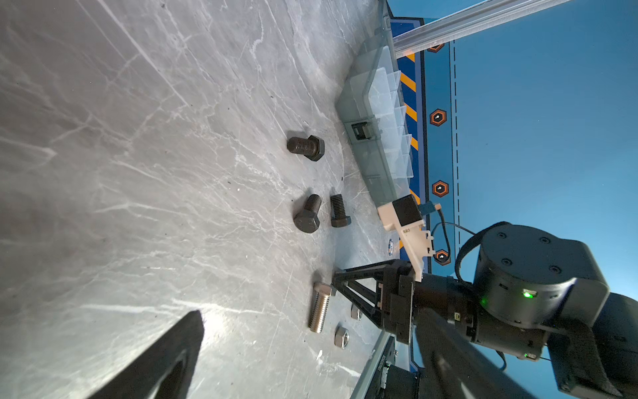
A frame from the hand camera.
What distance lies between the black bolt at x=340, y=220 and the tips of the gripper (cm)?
21.0 cm from the fingertips.
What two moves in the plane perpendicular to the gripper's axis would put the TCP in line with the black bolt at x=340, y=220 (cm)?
It's 4.3 cm right and 7.5 cm down.
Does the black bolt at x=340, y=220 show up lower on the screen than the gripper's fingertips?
No.
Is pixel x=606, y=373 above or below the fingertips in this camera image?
In the camera image, pixel x=606, y=373 is below the fingertips.
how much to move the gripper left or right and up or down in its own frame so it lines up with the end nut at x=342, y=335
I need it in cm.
You'd move 4.8 cm right and 22.0 cm down.
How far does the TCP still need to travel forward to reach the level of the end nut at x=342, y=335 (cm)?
Roughly 13.8 cm.
